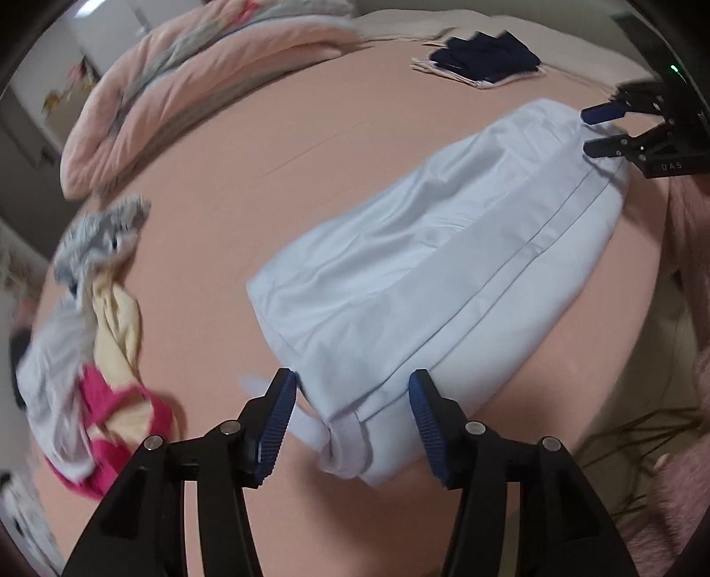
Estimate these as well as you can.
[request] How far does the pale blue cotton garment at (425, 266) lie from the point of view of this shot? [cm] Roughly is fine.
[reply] roughly 15 centimetres
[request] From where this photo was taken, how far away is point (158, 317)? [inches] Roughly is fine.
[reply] roughly 9 inches
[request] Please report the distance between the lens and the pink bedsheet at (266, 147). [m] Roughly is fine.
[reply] roughly 0.31 metres
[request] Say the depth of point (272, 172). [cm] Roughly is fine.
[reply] roughly 27 centimetres
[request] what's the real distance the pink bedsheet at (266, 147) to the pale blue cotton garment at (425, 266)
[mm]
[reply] roughly 292 millimetres
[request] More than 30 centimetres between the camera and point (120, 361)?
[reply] no
